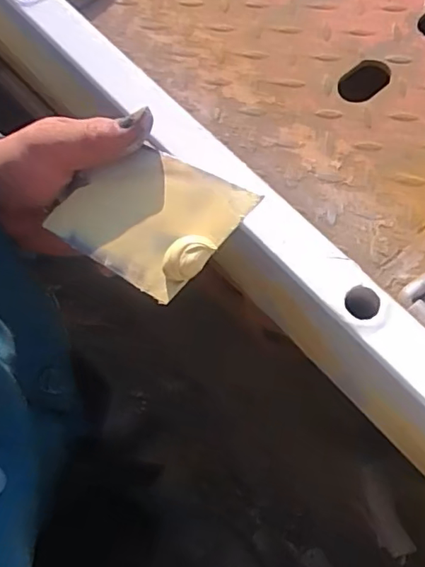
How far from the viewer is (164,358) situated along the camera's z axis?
1.524 m

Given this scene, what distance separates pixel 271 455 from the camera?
1.430 meters

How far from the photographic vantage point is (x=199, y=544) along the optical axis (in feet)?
4.217

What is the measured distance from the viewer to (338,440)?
4.614 feet

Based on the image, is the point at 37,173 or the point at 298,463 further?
the point at 298,463

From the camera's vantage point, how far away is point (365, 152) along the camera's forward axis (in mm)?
459

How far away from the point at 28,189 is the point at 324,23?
340 millimetres

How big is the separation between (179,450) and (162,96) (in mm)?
1145

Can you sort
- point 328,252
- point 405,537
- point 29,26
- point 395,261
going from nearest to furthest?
point 328,252 < point 395,261 < point 29,26 < point 405,537

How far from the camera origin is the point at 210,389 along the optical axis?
1496 mm

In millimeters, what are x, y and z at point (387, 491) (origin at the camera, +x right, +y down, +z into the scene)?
(427, 505, 1337)

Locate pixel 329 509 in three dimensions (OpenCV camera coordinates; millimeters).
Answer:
(291, 562, 1378)

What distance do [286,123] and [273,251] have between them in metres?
0.160

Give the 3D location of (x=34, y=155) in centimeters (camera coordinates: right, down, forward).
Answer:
(-10.6, -7.7, 33.1)

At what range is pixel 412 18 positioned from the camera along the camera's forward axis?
51.0 cm

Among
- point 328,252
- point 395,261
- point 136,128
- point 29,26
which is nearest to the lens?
point 136,128

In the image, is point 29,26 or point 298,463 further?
point 298,463

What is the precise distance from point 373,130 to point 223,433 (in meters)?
1.108

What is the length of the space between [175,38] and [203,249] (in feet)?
1.066

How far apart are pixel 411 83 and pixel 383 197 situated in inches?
4.92

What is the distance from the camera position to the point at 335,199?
44.3 centimetres

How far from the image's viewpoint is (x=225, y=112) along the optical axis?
0.485 meters

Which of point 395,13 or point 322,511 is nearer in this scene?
point 395,13
